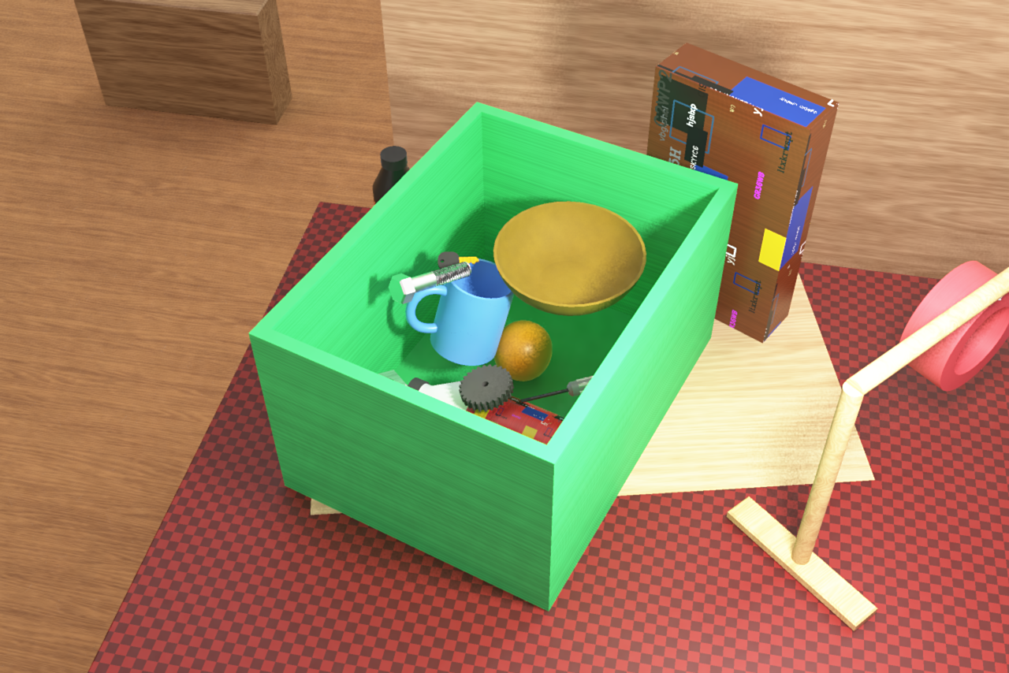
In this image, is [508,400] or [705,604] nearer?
[705,604]

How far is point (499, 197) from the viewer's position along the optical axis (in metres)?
1.30

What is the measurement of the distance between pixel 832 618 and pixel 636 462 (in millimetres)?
243

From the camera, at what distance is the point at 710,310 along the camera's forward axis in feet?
4.07

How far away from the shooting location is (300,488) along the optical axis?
114.6 centimetres

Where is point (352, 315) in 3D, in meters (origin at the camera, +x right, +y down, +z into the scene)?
(-0.150, -0.021, 1.132)

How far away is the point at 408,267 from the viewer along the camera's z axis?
120.6cm

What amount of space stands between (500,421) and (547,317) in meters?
0.23

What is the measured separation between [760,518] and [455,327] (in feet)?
1.17

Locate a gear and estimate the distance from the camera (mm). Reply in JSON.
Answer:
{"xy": [486, 388], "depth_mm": 1129}

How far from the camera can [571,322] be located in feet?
4.31

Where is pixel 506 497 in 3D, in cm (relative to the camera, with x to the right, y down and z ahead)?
(0.2, 13.6, 96.5)

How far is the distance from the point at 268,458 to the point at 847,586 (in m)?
0.58

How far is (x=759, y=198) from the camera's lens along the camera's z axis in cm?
117.3

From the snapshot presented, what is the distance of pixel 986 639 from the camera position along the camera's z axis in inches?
40.70

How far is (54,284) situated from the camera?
96.03 inches

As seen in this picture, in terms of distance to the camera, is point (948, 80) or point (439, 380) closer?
point (439, 380)

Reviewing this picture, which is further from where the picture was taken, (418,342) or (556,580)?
(418,342)
